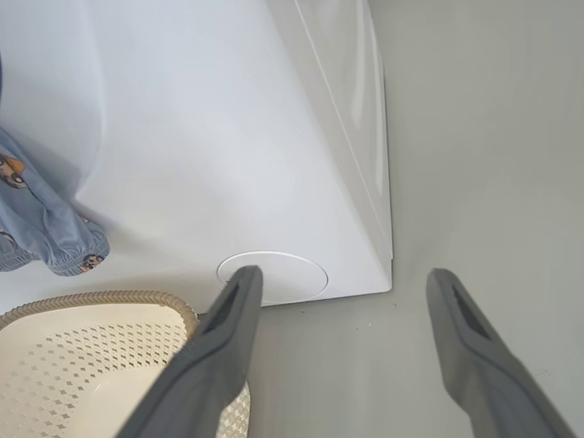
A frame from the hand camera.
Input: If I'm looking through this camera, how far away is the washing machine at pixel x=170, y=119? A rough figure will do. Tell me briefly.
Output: Looks like 10 inches.
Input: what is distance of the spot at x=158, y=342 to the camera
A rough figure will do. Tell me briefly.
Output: 18 inches, roughly.
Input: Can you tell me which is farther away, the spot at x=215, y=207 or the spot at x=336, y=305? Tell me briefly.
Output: It's the spot at x=336, y=305.
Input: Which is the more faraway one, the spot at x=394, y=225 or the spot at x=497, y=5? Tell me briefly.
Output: That's the spot at x=497, y=5.
